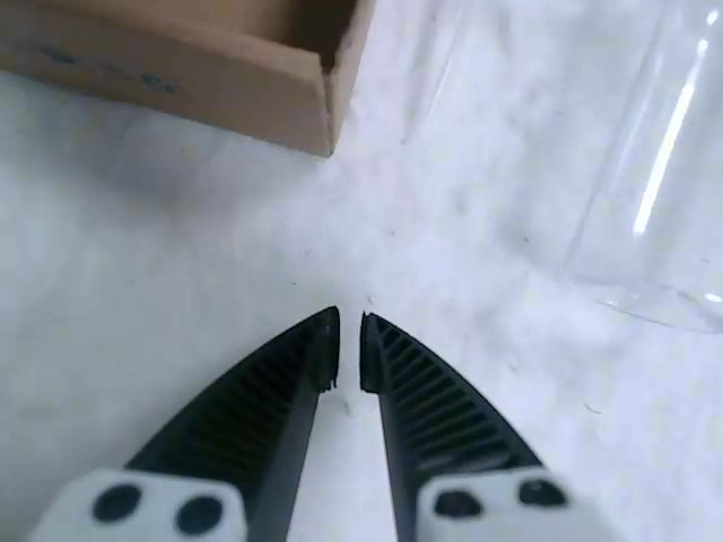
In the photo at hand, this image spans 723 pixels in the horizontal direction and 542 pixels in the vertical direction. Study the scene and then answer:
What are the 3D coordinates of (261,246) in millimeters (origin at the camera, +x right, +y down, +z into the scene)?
(-33, -7, 151)

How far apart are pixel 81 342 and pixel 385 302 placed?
0.088 m

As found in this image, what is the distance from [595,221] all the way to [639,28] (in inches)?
2.41

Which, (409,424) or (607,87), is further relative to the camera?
(607,87)

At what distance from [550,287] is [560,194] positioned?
0.028 metres

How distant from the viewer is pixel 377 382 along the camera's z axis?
119 mm

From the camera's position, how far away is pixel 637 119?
15.6 centimetres

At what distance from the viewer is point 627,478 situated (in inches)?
5.87

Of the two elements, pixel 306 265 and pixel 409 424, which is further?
pixel 306 265

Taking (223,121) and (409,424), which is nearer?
(409,424)

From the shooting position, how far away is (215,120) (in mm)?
144

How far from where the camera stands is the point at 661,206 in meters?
0.155

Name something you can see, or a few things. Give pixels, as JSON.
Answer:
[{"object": "clear bottle wall", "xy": [667, 169]}]

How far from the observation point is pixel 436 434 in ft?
0.311

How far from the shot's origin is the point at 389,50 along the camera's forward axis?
0.154 metres

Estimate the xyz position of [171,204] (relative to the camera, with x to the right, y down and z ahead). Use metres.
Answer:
(-0.059, -0.020, 0.151)

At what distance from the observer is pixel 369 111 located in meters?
0.153

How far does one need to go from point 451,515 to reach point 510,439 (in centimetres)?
2.2
